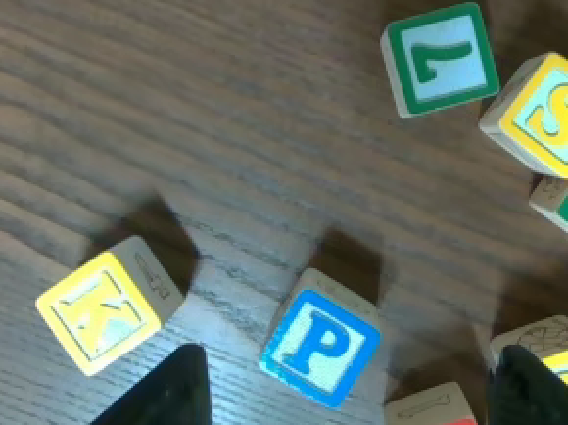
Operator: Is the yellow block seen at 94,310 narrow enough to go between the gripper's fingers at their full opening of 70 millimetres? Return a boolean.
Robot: True
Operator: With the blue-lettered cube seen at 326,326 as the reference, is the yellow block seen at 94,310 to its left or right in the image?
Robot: Left.
